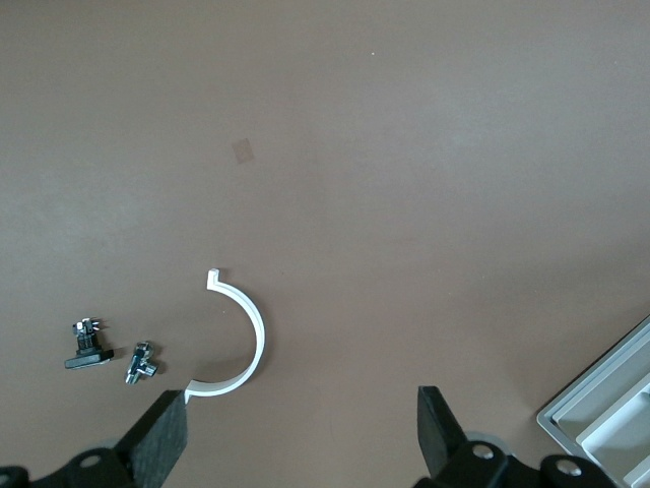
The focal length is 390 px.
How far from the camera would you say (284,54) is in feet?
1.71

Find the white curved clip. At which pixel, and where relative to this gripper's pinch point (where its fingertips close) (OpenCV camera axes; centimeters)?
[260,334], offset (-8.3, 5.7, 37.9)

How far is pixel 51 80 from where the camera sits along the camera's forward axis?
52.4cm

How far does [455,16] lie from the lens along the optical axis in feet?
1.69

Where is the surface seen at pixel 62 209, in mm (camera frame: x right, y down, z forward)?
(-369, -53, 542)

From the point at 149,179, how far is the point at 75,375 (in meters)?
0.31

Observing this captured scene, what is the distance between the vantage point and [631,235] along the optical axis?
542mm

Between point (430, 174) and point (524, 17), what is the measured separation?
0.776 feet

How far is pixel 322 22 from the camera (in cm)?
51.5

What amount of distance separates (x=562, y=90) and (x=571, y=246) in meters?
0.21

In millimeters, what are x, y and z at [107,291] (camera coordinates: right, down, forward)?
(-313, 61, 554)

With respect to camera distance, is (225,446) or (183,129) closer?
(183,129)

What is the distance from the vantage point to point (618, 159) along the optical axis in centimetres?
53.2

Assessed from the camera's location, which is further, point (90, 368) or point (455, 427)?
point (90, 368)

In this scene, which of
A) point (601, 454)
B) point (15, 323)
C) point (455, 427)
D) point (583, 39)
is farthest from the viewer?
point (15, 323)

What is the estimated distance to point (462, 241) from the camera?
1.786 feet

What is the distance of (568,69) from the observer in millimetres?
520

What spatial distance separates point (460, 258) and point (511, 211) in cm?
9.4
